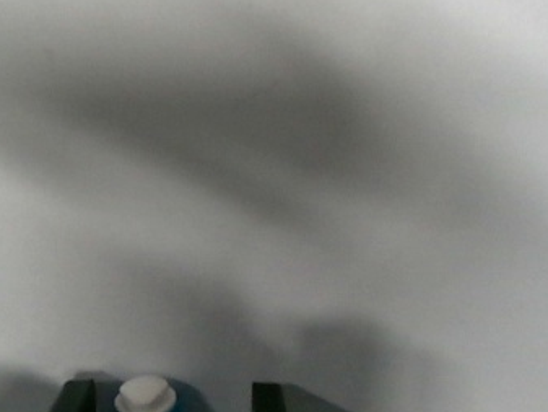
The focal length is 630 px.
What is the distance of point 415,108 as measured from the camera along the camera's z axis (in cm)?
14.3

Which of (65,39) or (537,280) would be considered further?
(537,280)

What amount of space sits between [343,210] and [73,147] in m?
0.065

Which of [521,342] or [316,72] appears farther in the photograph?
[521,342]

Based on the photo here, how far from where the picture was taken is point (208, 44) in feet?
0.450

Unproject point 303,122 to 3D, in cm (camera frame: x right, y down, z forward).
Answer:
(0.6, -1.9, 14.3)

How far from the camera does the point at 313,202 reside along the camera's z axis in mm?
148

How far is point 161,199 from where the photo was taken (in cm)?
14.7

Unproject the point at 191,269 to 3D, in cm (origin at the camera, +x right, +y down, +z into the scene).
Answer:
(-2.0, 1.5, 15.2)

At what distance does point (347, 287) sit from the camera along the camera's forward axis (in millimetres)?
155

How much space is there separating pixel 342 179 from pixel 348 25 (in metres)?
0.035

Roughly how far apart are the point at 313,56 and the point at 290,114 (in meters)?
0.014

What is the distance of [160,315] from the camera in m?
0.155

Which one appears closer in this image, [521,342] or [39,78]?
[39,78]

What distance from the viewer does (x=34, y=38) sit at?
0.443 ft

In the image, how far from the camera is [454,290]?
0.513 ft

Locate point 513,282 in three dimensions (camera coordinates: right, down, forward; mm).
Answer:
(57, 18, 156)

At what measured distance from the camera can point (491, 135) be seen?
0.146 meters

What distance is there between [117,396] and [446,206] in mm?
92

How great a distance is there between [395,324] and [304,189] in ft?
0.136

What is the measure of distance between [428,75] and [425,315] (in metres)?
0.058
